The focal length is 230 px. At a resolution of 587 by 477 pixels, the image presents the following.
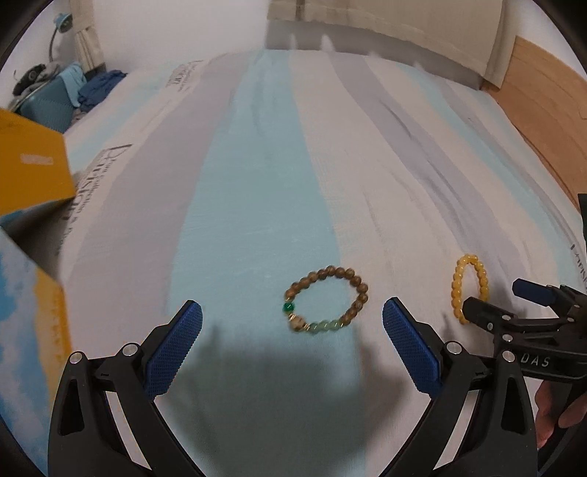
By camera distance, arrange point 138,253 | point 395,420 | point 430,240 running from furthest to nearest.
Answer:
point 430,240, point 138,253, point 395,420

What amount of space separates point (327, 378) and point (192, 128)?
410 millimetres

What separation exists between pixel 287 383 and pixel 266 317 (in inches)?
2.04

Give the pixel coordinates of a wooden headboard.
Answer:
[543, 109]

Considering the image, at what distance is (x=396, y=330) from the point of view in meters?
0.094

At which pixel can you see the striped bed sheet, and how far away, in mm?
(256, 165), 271 mm

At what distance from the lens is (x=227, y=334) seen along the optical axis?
0.492 ft

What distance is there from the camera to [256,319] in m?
0.159

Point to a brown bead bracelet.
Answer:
(326, 299)

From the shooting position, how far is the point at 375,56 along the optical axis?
2.430 feet

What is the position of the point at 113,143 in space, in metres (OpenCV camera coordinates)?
(-0.377, -0.201, 0.332)

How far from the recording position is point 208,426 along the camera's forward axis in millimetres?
108

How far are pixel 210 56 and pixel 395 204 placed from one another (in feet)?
2.952

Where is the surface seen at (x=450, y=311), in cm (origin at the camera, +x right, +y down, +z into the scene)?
(14.5, 6.7, 16.4)

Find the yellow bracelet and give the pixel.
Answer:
(469,287)

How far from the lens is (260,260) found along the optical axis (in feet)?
0.620

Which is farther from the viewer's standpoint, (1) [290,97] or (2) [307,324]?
(1) [290,97]

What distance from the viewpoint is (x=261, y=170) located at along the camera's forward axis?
265mm

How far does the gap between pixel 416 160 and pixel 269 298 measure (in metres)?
0.309

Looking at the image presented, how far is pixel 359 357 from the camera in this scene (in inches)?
5.67

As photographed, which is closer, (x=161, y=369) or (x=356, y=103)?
(x=161, y=369)
